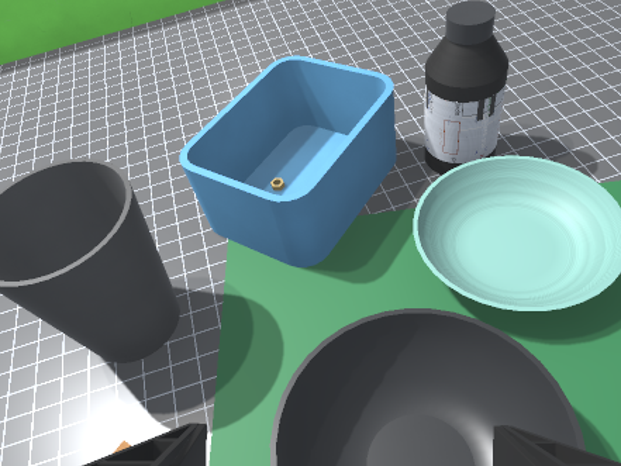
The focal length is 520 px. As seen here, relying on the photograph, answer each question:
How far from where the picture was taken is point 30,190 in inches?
12.26

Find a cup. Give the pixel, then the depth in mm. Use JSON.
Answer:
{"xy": [58, 231], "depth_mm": 332}

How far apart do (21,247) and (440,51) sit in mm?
291

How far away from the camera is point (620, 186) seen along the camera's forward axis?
0.369 m

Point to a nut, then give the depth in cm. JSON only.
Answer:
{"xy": [279, 185], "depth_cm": 41.6}

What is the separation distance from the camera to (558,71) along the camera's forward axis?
1.534 feet

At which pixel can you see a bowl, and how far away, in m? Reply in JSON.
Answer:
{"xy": [410, 417], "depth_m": 0.282}

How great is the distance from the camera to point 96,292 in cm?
27.4

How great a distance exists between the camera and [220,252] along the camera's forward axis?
15.42 inches

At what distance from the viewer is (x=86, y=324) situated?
0.291 metres

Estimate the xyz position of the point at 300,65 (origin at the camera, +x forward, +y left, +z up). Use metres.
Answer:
(0.422, 0.008, 0.133)

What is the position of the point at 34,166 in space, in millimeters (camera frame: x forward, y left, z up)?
(501, 262, 62)

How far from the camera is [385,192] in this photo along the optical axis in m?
0.405

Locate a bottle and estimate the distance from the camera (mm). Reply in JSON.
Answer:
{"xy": [463, 89], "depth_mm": 343}

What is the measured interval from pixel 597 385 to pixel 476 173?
0.161 metres

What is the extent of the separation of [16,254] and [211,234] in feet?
0.450

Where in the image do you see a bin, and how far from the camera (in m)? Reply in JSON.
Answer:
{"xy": [290, 149], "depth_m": 0.450}

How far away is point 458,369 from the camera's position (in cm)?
28.1

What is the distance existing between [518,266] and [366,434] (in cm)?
14.8
